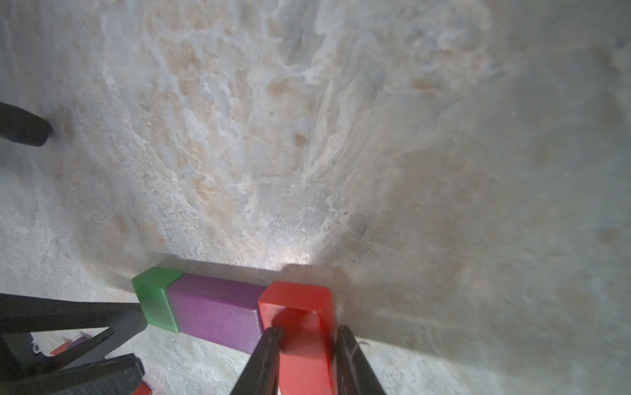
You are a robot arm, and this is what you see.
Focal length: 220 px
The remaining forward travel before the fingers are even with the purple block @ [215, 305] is 0.012 meters.
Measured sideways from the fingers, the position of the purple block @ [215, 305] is 0.044 meters to the left.
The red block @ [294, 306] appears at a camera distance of 0.086 meters.
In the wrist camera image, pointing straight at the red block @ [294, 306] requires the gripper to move up.
